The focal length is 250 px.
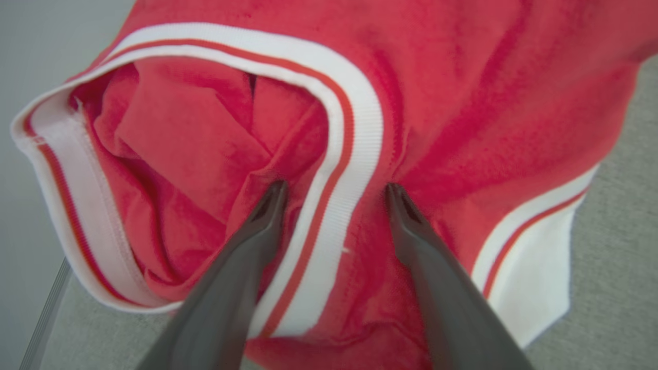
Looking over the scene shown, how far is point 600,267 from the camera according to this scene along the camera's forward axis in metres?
0.093

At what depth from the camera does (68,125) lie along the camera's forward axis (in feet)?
0.329

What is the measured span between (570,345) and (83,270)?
0.616ft

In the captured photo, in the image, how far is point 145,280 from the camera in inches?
4.00

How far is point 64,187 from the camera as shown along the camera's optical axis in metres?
0.095

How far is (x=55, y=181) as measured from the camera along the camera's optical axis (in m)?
0.094

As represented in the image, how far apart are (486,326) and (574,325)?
0.240ft

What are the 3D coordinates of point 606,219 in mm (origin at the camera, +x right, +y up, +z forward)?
(114, -18, 97)

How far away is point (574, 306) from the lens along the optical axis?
0.092 m

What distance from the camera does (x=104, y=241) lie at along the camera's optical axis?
99 millimetres

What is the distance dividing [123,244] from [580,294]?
0.186 m

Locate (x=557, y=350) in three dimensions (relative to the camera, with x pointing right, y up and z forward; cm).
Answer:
(8.7, -6.6, 8.9)

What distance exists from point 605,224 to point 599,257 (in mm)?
14

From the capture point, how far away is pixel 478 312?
0.187 feet

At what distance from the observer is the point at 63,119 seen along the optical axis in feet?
0.327

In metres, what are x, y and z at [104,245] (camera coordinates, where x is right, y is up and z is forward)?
(-0.092, -0.028, 0.099)

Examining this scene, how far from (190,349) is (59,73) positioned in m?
0.463
